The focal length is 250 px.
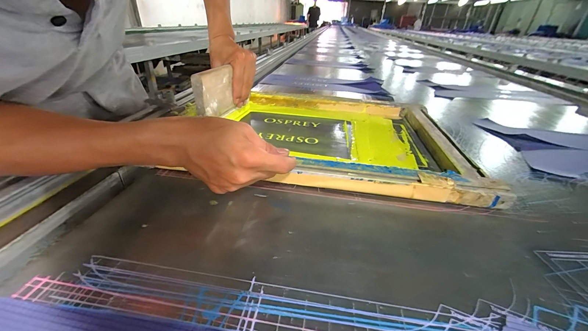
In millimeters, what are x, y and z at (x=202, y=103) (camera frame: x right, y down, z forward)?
(-155, -105, 421)

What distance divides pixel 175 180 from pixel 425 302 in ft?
1.111

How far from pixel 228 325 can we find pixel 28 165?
0.258 meters

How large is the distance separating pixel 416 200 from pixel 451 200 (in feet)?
0.145

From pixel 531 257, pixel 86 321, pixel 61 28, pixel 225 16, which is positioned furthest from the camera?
pixel 225 16

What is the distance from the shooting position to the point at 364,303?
8.44 inches

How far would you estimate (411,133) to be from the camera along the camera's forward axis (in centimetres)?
54.1

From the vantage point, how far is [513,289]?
0.231m

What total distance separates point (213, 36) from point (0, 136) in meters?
0.364

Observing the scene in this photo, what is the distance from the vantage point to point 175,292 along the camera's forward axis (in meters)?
0.216

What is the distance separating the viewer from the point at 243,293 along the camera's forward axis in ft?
0.714

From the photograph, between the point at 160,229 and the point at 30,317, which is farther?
the point at 160,229

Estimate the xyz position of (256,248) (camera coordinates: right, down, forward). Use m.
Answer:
(-0.039, 0.087, 0.260)

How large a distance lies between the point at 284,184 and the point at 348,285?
0.550 ft

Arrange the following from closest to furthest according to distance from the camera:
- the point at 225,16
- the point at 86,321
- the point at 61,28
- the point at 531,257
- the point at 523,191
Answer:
1. the point at 86,321
2. the point at 61,28
3. the point at 531,257
4. the point at 523,191
5. the point at 225,16

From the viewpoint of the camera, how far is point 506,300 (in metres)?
0.223

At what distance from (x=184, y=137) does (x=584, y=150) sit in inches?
30.39

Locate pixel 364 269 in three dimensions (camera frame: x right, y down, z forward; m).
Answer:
(0.069, 0.101, 0.242)

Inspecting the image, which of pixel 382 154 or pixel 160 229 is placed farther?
pixel 382 154

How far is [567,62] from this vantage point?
5.638 feet

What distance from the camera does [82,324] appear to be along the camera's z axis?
0.623ft

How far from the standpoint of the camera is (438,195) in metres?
0.330

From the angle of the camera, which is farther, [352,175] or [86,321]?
[352,175]
